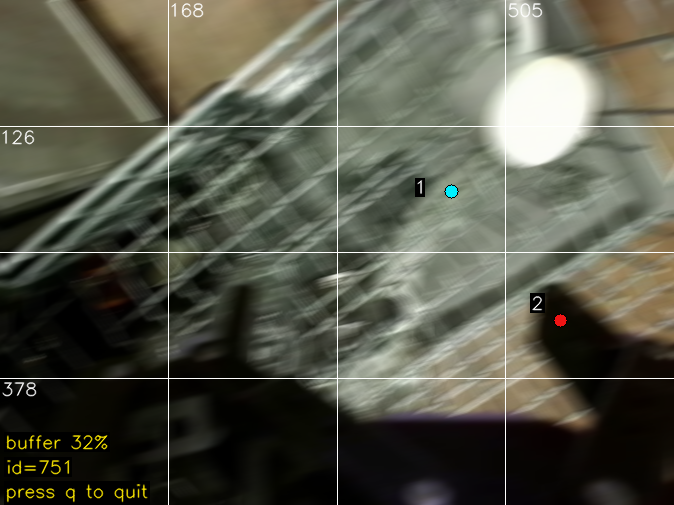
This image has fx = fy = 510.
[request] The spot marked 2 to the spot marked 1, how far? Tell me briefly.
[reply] 0.389 m
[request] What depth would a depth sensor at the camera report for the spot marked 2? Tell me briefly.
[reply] I'd say 0.151 m.
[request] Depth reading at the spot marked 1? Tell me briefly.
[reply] I'd say 0.527 m.
